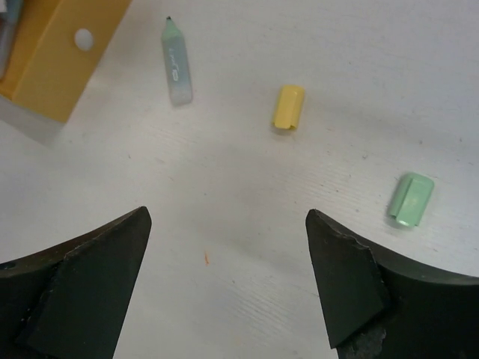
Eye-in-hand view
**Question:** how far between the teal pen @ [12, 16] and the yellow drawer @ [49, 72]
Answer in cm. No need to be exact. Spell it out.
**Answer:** Fifteen centimetres

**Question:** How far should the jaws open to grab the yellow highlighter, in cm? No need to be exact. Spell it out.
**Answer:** Two centimetres

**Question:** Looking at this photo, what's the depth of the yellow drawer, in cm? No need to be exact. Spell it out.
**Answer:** Twenty-nine centimetres

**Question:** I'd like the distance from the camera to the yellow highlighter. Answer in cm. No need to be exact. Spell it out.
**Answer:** Twenty-seven centimetres

